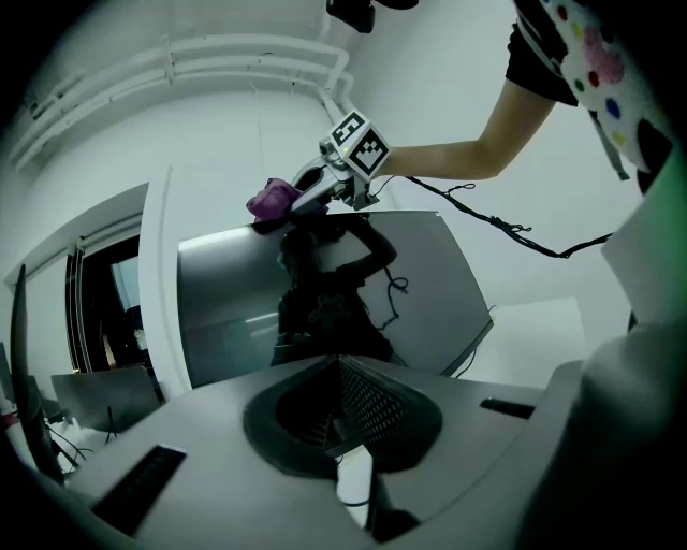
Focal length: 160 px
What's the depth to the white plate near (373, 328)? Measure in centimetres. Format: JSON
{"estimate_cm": null}
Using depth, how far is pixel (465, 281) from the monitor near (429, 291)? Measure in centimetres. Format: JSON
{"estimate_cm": 14.7}
